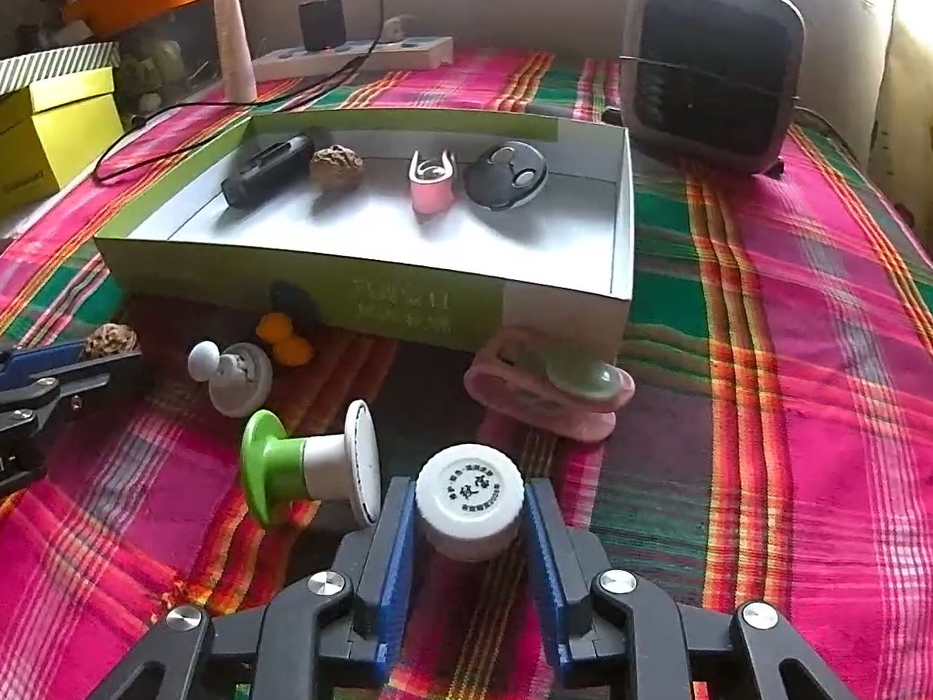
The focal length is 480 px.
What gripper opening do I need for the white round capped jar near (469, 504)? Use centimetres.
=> 2.6 cm.
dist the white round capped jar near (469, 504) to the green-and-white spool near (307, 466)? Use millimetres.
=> 41 mm.
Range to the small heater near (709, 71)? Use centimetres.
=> 21.9 cm.
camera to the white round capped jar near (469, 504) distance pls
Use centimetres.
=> 11.2 cm.
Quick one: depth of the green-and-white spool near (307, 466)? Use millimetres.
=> 112 mm.
